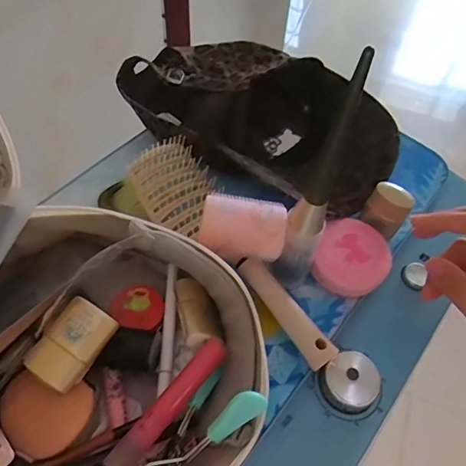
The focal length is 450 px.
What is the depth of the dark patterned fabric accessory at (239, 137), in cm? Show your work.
Edges: (127, 58), (394, 169)
Real size ≈ 30.3 cm
Size in pixels = √((394 − 127)² + (169 − 58)²) = 289 px
Depth = focal length × real size / size in pixels = 450 × 30.3 / 289 = 47.2 cm
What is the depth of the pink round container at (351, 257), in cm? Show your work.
Edges: (313, 259), (392, 258)
Real size ≈ 7.1 cm
Size in pixels = √((392 − 313)² + (259 − 258)²) = 79 px
Depth = focal length × real size / size in pixels = 450 × 7.1 / 79 = 40.4 cm
